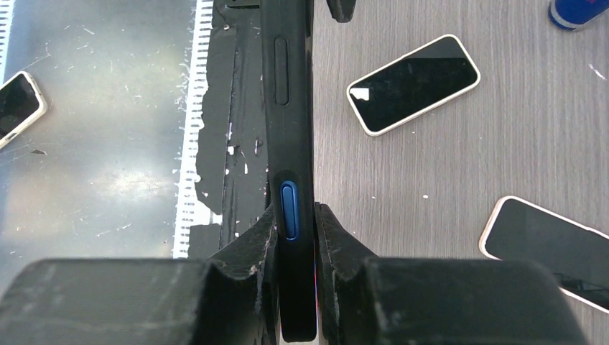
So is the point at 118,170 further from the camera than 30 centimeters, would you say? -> Yes.
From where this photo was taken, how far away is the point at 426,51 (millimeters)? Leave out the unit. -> 384
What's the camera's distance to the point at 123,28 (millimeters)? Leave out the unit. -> 475
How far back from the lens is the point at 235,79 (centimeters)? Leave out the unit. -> 43.5
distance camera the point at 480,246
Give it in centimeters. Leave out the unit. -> 35.8
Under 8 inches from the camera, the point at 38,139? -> No.
